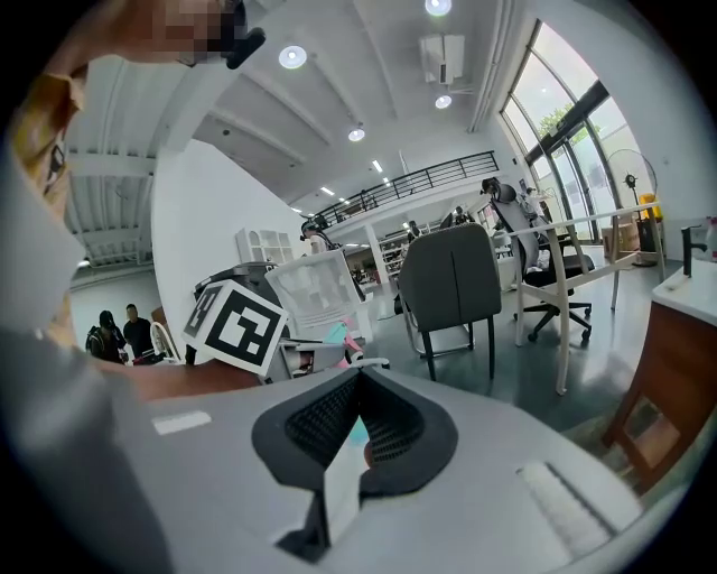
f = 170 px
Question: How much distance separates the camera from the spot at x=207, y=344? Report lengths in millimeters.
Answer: 101 mm

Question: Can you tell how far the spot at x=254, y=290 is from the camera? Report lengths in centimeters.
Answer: 107.7 cm

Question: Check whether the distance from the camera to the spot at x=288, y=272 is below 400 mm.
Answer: no

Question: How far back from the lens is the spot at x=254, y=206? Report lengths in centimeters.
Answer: 270.5 cm

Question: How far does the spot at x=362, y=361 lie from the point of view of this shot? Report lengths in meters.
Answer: 1.131 m

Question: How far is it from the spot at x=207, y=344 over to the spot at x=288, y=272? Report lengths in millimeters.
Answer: 772 mm

